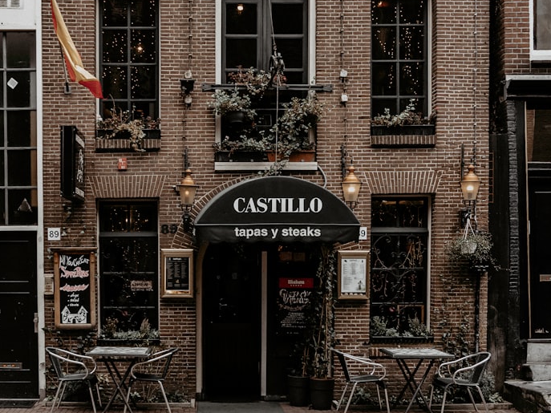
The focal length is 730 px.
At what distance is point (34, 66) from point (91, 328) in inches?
171

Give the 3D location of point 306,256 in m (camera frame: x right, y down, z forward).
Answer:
(0.53, 0.83, 12.14)

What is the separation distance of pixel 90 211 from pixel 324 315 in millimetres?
4094

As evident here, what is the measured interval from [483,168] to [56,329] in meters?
7.37

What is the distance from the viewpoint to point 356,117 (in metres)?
11.8

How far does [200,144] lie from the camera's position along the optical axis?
11.7m

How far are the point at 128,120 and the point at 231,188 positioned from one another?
7.99 ft

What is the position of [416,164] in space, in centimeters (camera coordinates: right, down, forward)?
(231, -68, 1183)

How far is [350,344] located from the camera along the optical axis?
1169 cm

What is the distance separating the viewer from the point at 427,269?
39.4ft

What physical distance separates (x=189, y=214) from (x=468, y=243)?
4.45 metres

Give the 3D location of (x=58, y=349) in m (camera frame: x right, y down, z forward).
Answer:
(-3.37, 2.23, 11.37)

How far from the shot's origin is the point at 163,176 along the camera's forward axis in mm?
11689

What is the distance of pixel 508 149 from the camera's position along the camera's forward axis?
11937 mm

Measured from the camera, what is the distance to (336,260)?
11688mm

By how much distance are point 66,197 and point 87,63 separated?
7.74 ft

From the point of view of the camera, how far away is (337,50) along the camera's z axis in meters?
11.8

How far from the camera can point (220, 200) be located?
10.5m
